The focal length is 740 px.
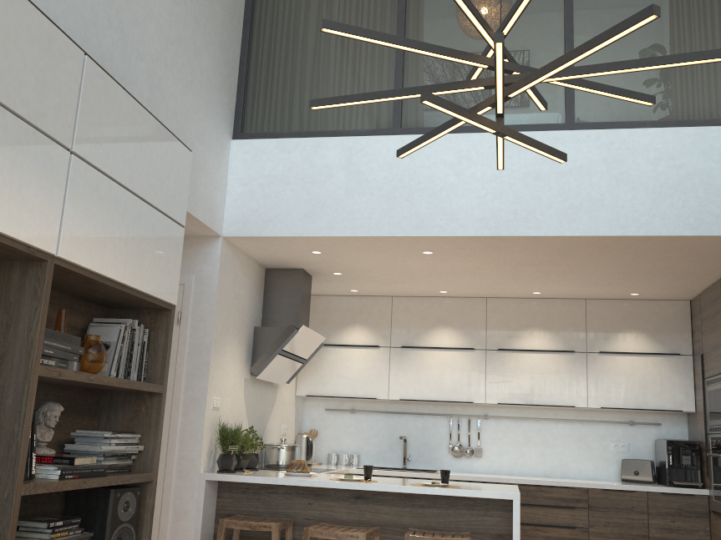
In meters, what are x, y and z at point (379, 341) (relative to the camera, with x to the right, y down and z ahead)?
(0.18, 0.66, 6.77)

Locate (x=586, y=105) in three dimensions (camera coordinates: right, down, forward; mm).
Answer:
(1467, -1066, 4798)

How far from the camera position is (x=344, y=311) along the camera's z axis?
6.90 meters

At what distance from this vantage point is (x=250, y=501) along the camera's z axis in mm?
4807

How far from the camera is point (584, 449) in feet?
21.5

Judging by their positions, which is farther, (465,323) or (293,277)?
(465,323)

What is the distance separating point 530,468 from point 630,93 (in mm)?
4939

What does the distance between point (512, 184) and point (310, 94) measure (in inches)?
61.4

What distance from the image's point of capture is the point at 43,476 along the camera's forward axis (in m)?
2.72

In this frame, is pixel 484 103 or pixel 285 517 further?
pixel 285 517

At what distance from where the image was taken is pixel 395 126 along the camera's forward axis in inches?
196

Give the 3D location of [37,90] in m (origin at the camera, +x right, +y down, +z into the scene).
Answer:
(-1.08, -0.60, 2.47)

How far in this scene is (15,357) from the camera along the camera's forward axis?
8.25 ft

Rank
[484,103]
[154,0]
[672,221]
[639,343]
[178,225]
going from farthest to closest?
[639,343] > [672,221] > [154,0] > [178,225] > [484,103]

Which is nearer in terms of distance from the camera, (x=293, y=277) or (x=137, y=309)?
(x=137, y=309)

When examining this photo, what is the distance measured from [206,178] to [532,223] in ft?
6.86

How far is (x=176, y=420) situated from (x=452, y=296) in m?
2.90

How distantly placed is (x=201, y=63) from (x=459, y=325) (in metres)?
3.30

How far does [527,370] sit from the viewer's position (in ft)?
21.2

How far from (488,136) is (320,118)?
1.17 metres

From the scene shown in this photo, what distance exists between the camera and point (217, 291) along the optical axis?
16.2ft

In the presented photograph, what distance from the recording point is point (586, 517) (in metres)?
5.88

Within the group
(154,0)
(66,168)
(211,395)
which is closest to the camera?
(66,168)
